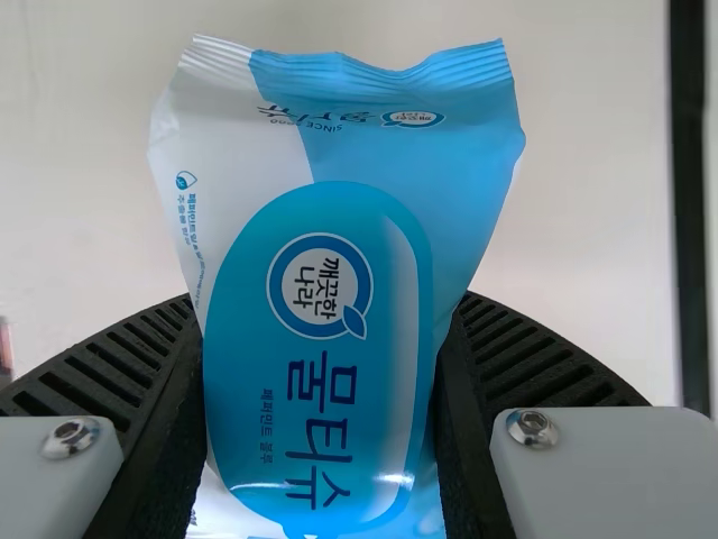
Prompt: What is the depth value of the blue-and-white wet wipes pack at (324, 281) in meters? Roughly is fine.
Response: Estimated at 0.08 metres.

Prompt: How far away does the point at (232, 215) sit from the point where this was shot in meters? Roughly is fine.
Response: It's about 0.09 metres away.

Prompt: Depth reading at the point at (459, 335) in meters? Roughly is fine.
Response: Approximately 0.09 metres.

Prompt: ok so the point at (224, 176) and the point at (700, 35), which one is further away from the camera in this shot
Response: The point at (700, 35) is further.

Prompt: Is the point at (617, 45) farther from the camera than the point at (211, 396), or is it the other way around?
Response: Looks like the point at (617, 45).

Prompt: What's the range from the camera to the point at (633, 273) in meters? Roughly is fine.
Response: 0.24 metres or so.

